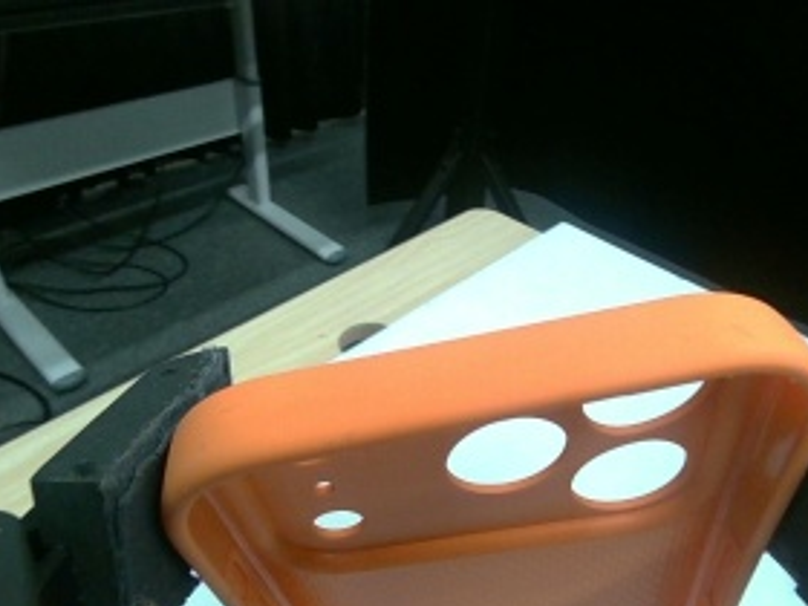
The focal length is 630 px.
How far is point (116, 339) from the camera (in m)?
1.44
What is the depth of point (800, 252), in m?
1.01
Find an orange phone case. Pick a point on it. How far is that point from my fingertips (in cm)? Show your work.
Where the fingertips would meet: pixel (474, 388), depth ~ 11.4 cm
Orange phone case: pixel (411, 575), depth ~ 9.3 cm
Ahead = object depth - fingertip depth = 9.3 - 11.4 = -2.1 cm
Right of the fingertips ~ -1.1 cm
Down from the fingertips ~ 2.6 cm
Total distance = sqrt(ahead**2 + right**2 + down**2) = sqrt((-2.1)**2 + (-1.1)**2 + 2.6**2) = 3.5 cm
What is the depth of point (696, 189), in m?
1.15
